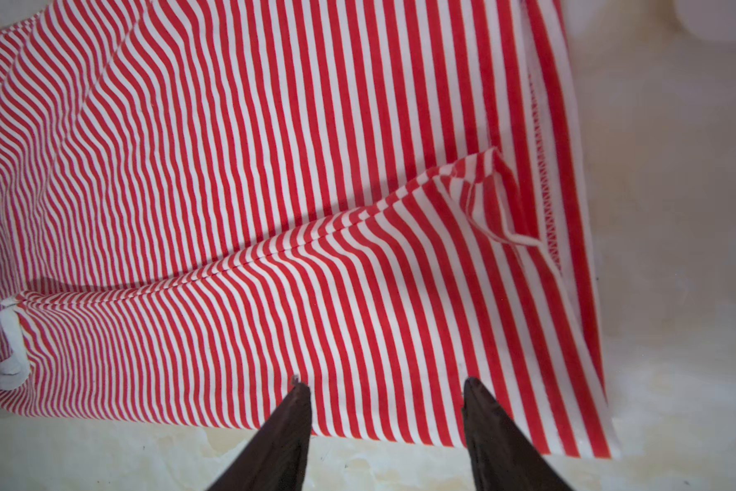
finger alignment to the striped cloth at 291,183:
left 56 mm, up 45 mm
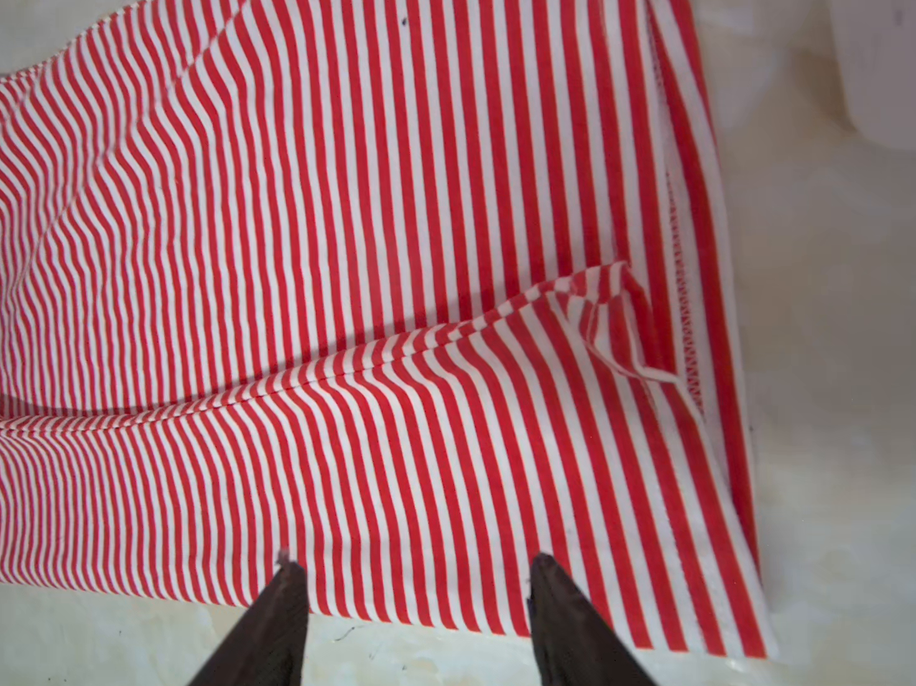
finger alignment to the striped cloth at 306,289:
left 54 mm, up 25 mm
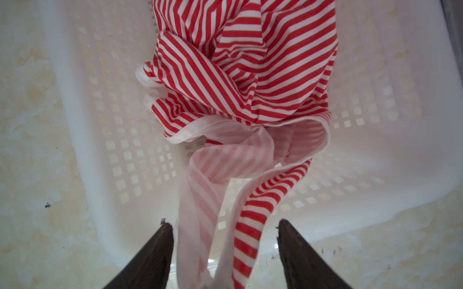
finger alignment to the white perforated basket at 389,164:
right 132 mm, up 13 mm
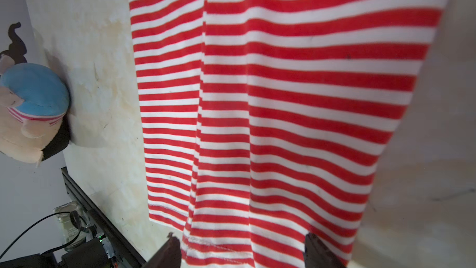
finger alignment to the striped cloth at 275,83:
right 16 mm, up 75 mm
